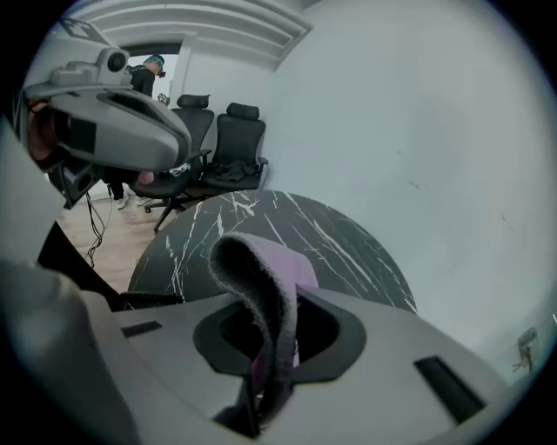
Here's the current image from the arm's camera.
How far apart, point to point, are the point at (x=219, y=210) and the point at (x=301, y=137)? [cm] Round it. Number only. 83
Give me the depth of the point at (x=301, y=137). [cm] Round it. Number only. 87
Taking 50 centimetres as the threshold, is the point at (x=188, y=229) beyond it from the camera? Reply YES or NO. NO
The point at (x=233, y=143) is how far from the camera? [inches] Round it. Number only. 48
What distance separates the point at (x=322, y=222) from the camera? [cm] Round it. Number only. 49
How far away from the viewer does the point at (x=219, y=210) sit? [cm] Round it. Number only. 38
